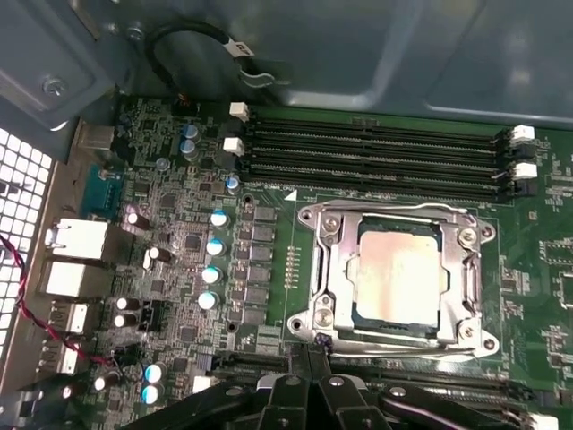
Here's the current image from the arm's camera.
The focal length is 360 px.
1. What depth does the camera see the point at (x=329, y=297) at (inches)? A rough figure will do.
approx. 7 inches
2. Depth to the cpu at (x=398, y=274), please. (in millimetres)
approx. 174 millimetres
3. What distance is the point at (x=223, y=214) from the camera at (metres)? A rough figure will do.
approx. 0.18 metres
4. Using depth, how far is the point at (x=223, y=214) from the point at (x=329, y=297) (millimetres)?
approx. 68 millimetres
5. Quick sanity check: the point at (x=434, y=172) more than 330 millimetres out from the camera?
nope
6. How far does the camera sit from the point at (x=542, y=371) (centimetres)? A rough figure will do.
approx. 17 centimetres
